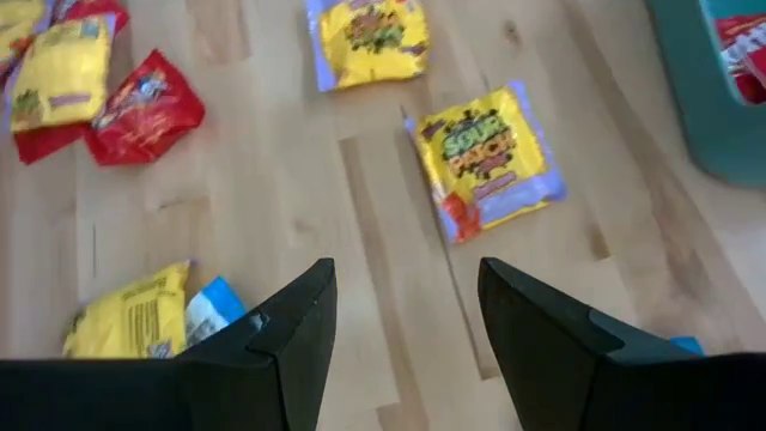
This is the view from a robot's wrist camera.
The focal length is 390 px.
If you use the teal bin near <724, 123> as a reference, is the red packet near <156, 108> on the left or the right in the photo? left
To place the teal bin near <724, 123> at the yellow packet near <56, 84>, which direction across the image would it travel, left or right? left
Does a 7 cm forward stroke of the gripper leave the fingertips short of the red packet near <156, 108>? yes
